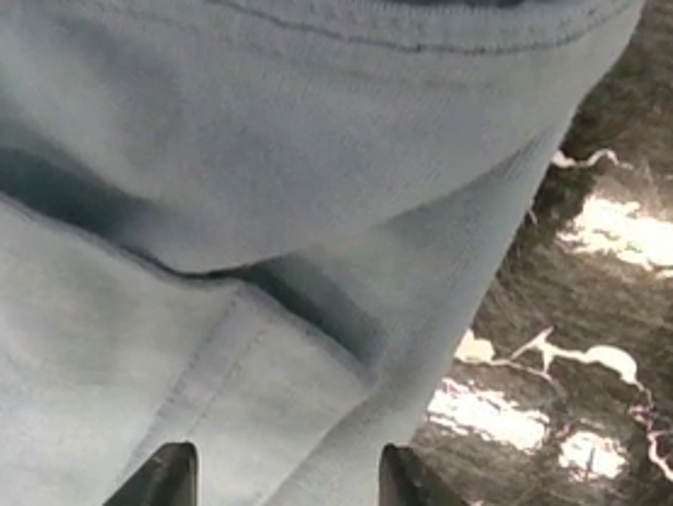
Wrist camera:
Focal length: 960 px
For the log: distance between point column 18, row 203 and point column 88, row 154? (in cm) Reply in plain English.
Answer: Going straight from point column 18, row 203 to point column 88, row 154 covers 1.5 centimetres.
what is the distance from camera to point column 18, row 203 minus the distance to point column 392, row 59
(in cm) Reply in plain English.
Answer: Point column 18, row 203 sits deeper in the scene than point column 392, row 59, by 3.4 centimetres.
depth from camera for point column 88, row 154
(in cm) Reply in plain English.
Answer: Measured from the camera, point column 88, row 154 is 13.4 centimetres away.
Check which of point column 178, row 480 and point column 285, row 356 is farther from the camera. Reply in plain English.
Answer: Of point column 178, row 480 and point column 285, row 356, the more remote from the camera is point column 285, row 356.
